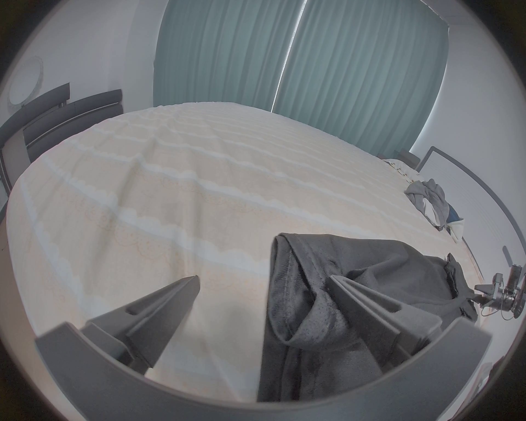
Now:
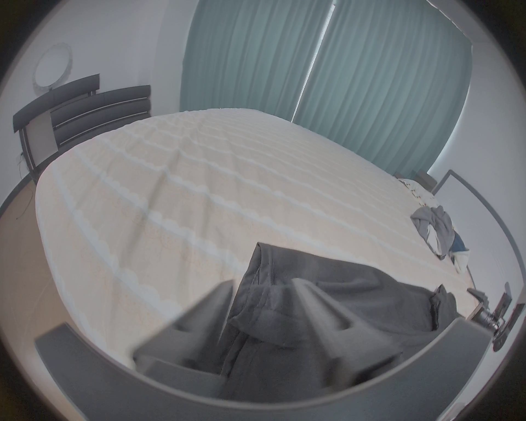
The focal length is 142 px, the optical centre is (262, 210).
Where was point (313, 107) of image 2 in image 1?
[291, 96]
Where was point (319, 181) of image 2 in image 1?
[317, 161]
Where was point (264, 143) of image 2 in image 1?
[250, 128]
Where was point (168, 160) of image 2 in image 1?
[142, 149]
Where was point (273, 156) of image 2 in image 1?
[263, 139]
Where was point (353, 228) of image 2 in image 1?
[363, 205]
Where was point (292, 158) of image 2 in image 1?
[284, 141]
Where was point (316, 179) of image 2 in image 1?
[313, 160]
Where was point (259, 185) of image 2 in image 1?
[256, 167]
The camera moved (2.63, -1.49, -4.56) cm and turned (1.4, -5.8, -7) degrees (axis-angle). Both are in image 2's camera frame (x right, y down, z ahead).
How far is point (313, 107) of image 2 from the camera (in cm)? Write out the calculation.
Same point in image 1: (291, 96)
Lens distortion: too large to triangulate
Estimated depth ~ 121.2 cm
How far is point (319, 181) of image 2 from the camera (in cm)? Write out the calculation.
Same point in image 1: (317, 161)
Lens distortion: small
With the camera's turn undone = (317, 161) rotated by (-1.4, 5.8, 7) degrees = (339, 171)
Disparity in x = 339 - 319 = 20 px
Pixels from centre = 339 - 262 = 77 px
Depth = (focal length * move right - pixels from centre * move ahead) / disparity = (142 * 2.63 - 77 * (-4.56)) / 20 = (373.46 - (-351.12)) / 20 = 724.58 / 20 = 36.2 cm
